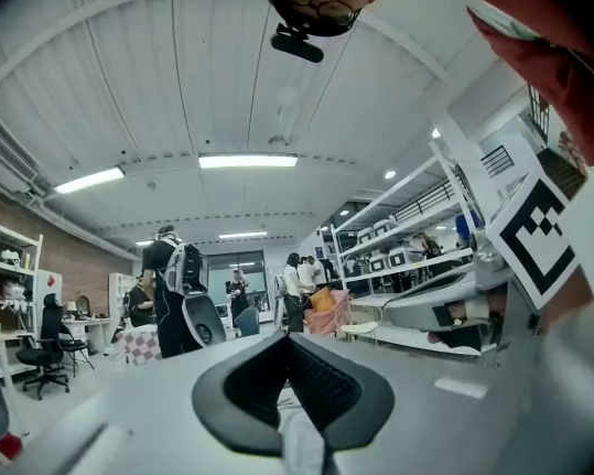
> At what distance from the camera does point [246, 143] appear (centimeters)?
That's 204.9 cm.
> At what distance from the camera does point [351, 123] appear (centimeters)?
That's 202.8 cm.
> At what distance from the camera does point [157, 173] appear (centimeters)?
That's 199.1 cm.
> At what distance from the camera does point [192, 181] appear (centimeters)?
That's 241.9 cm.
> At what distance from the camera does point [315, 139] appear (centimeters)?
That's 222.2 cm.
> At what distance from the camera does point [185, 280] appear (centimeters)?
That's 114.6 cm.
